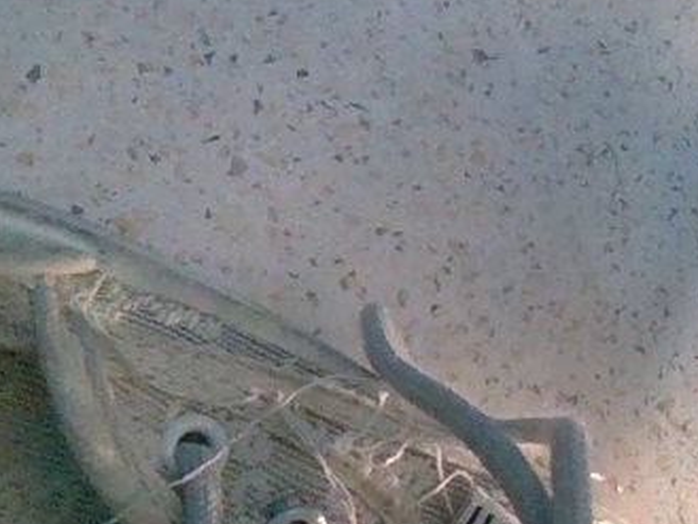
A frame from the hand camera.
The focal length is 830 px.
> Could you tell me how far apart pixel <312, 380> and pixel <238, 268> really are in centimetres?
5.3 centimeters
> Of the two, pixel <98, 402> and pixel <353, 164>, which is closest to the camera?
Pixel <98, 402>
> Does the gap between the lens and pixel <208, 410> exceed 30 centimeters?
No
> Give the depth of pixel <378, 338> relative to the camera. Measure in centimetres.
16.7 centimeters
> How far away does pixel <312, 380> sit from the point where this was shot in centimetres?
11.9 centimeters
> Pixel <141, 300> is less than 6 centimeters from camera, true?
No
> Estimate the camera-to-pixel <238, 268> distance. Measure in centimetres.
16.7 centimeters
